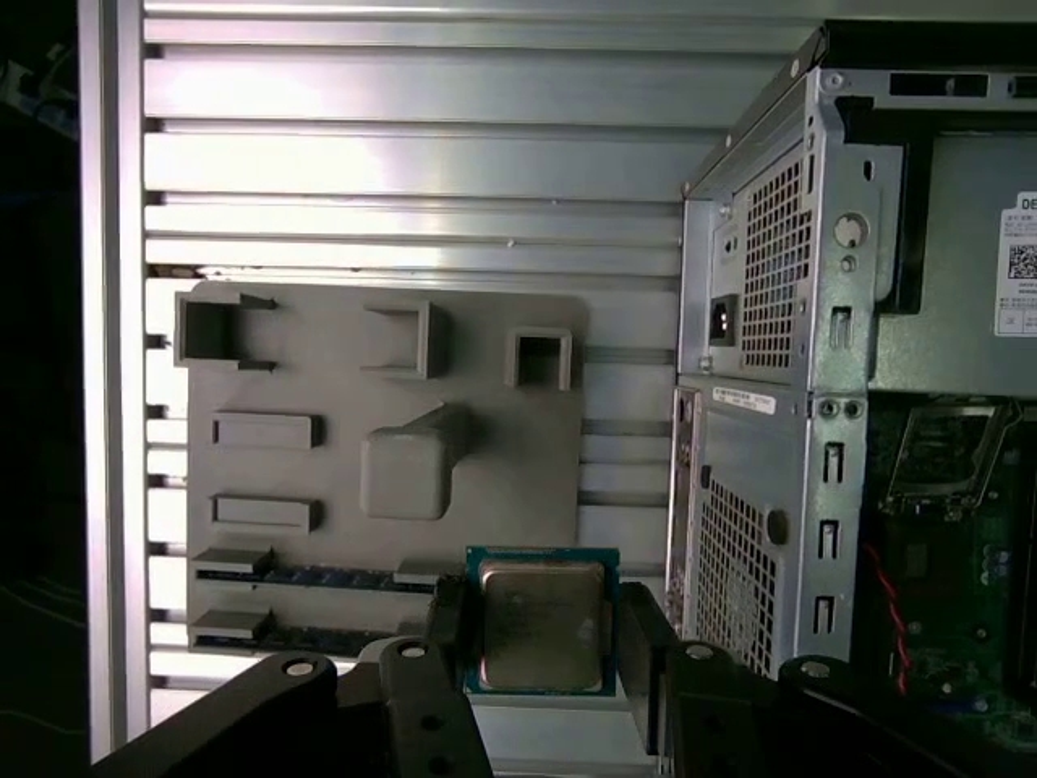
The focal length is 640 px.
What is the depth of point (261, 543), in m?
0.36
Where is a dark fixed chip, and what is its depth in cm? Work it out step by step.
Pixel: (545, 644)
Opposite edges: (543, 561), (543, 692)
Span in pixels = 692 - 561 = 131 px
Actual span: about 3.2 cm
Depth = focal length * actual span / span in pixels = 640 * 3.2 / 131 = 15.6 cm
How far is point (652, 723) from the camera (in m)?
0.12
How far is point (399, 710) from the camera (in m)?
0.09
